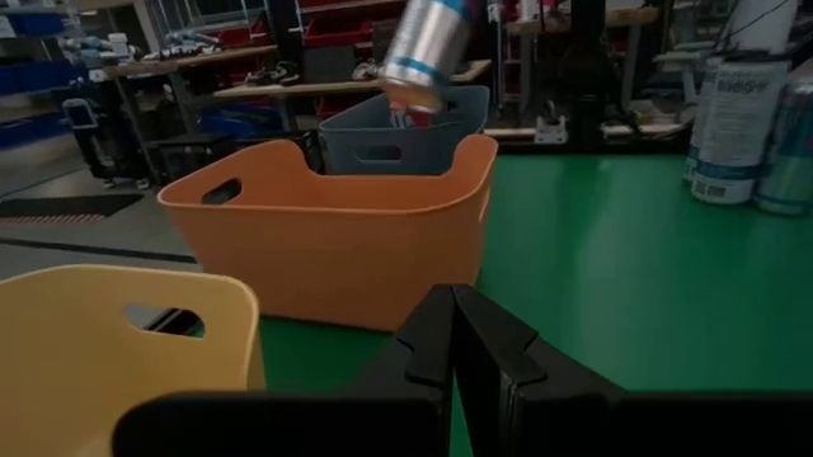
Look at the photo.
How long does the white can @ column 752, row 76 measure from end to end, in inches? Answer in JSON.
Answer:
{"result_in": 6.0}
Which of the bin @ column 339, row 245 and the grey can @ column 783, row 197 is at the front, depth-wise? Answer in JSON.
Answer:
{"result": "bin"}
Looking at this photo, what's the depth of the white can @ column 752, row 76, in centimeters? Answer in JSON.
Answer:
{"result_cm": 39.7}
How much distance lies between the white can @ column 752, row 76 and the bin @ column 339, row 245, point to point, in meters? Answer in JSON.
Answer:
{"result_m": 0.428}
